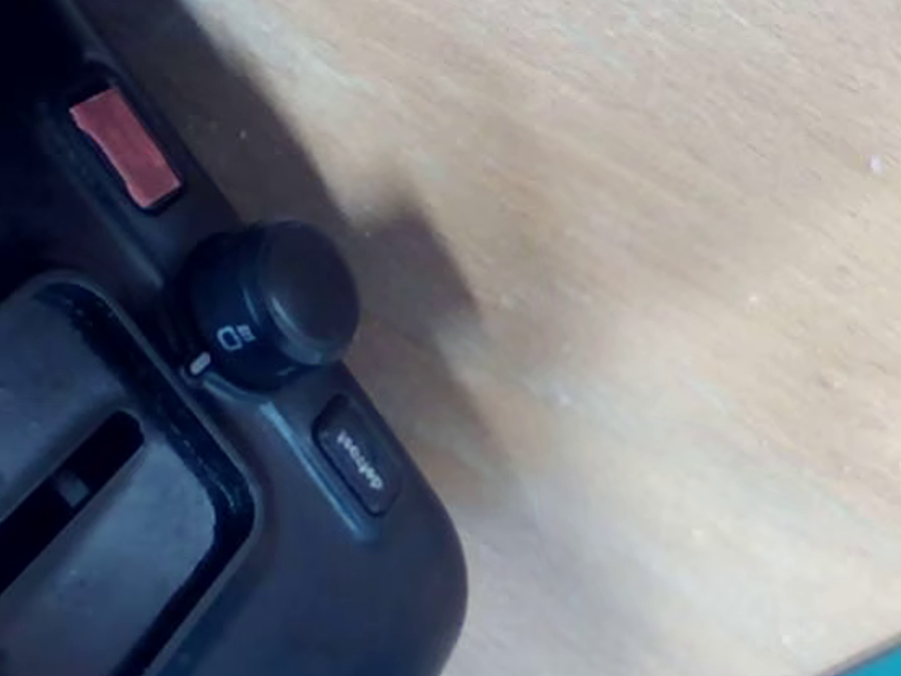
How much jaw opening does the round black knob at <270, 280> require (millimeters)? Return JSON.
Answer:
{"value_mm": 38}
